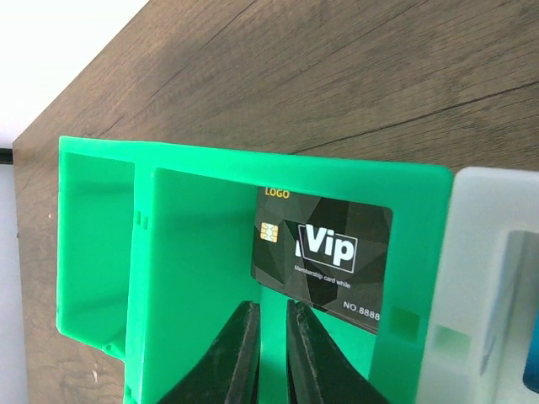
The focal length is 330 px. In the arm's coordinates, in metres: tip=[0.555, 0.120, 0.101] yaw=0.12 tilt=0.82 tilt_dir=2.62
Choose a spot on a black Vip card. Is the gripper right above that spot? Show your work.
Black Vip card: pixel (321, 247)
Where the gripper would land: (358, 286)
Gap right in the image ≈ -0.016 m
Gap up in the image ≈ 0.015 m
Image right, in the arm's axes = (cos(yaw), sin(yaw)) = (cos(0.12), sin(0.12)) = (0.993, 0.120)
Image up, in the arm's axes = (-sin(yaw), cos(yaw)) = (-0.120, 0.993)
Move = gap right × image right + gap up × image up = -0.016 × (0.993, 0.120) + 0.015 × (-0.120, 0.993) = (-0.018, 0.013) m
Goal = tip + move = (0.555, 0.120) + (-0.018, 0.013) = (0.537, 0.133) m
Distance to move = √((-0.018)² + 0.013²) = 0.022 m
Lined up (within 0.02 m)? 0.022 ≥ 0.02, so no
